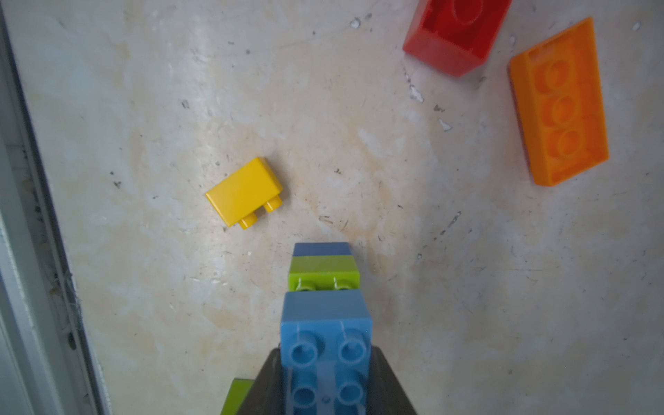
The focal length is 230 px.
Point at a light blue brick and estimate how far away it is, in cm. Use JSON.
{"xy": [326, 319], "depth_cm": 8.0}
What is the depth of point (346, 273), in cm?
10.2
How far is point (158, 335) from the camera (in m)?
0.146
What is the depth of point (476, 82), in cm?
12.0
